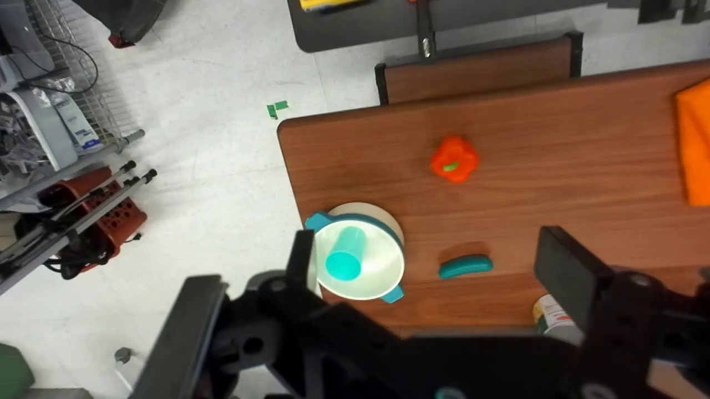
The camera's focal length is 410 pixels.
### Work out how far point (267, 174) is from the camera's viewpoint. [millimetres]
1413

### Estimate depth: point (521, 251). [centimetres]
53

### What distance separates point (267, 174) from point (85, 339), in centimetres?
147

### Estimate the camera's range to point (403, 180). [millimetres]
520

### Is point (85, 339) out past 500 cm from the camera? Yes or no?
no

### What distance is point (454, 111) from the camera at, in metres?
0.47

